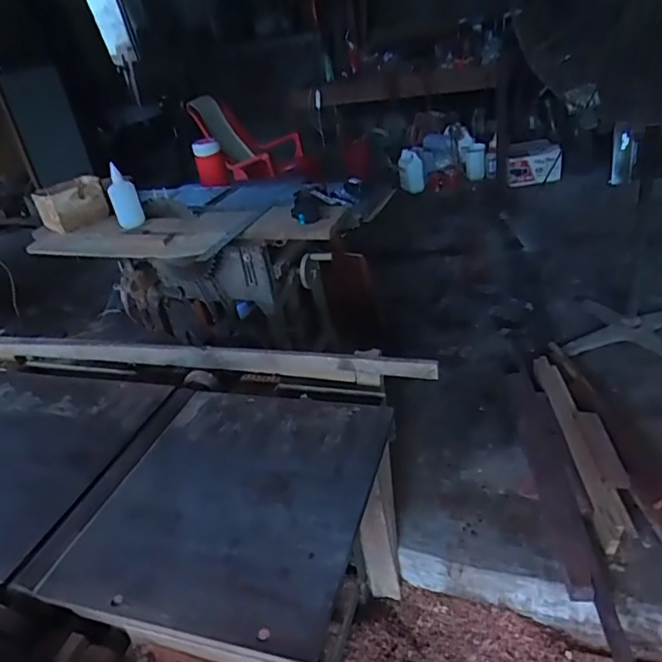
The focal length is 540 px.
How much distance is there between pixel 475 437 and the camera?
1.756m

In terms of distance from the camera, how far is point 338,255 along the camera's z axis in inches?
77.07

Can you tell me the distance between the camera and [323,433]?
3.389ft

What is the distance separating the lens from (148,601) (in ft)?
2.525

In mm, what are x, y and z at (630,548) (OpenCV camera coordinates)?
(742, 540, 1348)

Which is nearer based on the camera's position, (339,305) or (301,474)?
(301,474)

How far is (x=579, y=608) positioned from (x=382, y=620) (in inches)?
19.38

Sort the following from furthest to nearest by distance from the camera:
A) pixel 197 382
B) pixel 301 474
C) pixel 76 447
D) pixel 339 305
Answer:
pixel 339 305 → pixel 197 382 → pixel 76 447 → pixel 301 474

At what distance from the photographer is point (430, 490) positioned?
1635 mm

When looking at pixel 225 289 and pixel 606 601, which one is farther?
pixel 225 289

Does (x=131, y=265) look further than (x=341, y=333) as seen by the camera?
No

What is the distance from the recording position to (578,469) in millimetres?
1539

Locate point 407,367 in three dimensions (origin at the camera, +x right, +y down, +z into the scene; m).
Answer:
(0.158, 0.076, 1.121)

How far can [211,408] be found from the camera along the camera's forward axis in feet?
3.722

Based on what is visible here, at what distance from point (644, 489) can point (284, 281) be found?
122.2cm

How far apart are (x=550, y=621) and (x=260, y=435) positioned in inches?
37.74

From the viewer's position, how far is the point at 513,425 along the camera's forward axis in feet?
5.704

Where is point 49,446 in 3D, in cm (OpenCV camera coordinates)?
(-57.6, 23.7, 111.2)

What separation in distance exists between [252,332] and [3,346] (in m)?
0.755

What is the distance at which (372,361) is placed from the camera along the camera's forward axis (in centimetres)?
114.1

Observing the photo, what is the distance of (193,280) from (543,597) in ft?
4.538

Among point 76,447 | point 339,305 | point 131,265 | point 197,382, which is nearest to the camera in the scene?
point 76,447

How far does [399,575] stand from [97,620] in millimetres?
918
